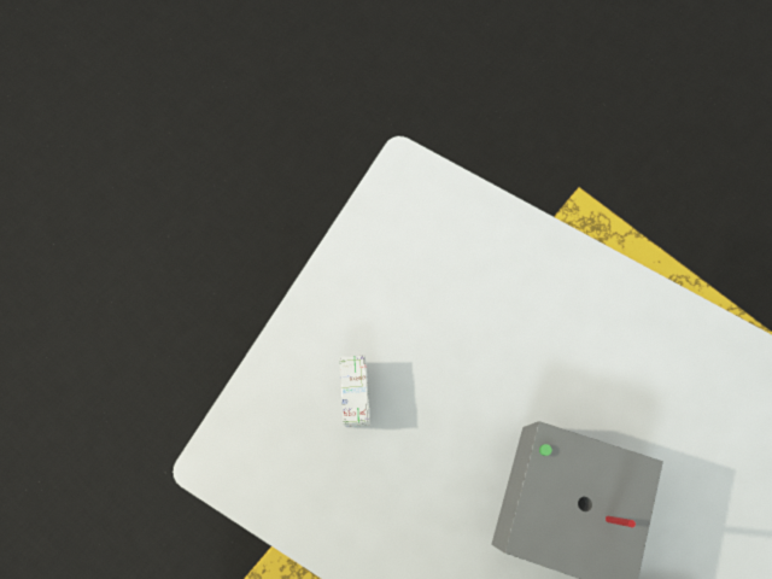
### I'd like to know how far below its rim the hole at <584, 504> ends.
0.02 m

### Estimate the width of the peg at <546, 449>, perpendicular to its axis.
0.01 m

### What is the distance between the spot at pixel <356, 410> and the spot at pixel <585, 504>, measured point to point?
0.23 m

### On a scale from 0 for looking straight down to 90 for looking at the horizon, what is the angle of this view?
15 degrees

